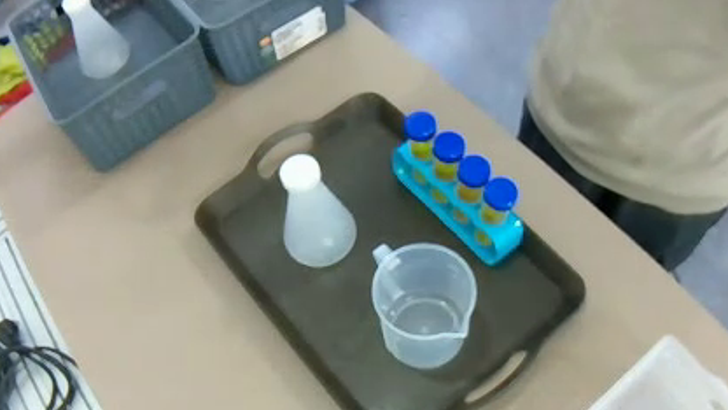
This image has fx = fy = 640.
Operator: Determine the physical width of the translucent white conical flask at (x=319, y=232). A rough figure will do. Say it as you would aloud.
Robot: Six centimetres.
